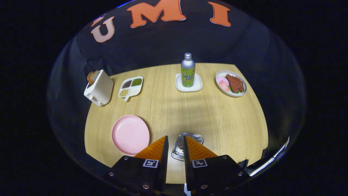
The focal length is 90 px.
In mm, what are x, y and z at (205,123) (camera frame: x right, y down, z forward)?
(120, 102, 337)

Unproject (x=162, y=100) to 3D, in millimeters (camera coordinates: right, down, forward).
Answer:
(-66, -6, 425)

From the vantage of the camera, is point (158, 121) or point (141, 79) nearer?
point (158, 121)

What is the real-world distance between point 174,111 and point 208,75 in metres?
0.321

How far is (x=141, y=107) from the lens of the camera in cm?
41.4

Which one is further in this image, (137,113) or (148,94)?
(148,94)

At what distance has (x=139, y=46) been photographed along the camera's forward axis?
48.7 cm

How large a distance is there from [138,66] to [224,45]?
72.0 cm

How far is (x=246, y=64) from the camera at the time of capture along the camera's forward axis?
0.515 m

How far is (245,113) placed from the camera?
12.84 inches

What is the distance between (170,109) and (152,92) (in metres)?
0.155

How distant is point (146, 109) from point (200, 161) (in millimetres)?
379

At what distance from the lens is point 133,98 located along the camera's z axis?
17.77 inches

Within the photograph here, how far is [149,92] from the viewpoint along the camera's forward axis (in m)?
0.461

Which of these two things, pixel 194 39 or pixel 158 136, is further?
pixel 194 39

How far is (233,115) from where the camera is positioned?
33.5cm

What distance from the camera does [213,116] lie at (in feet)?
1.152
